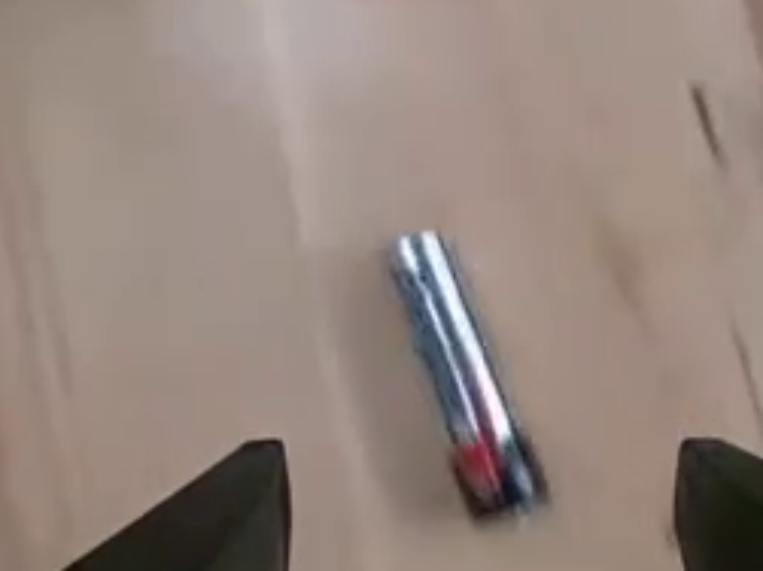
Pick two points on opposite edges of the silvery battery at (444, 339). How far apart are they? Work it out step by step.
True size ~ 5.0 cm
Opposite edges: (403, 235), (513, 511)
Apparent size = sqrt((513 - 403)**2 + (511 - 235)**2) = 297 px
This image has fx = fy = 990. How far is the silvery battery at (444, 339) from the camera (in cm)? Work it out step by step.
Distance = focal length * true size / apparent size = 990 * 5.0 / 297 = 16.7 cm
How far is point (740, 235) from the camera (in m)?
0.172
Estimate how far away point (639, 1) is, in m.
0.181
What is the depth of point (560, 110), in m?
0.180
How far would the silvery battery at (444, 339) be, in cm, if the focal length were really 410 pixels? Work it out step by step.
Distance = focal length * true size / apparent size = 410 * 5.0 / 297 = 6.9 cm
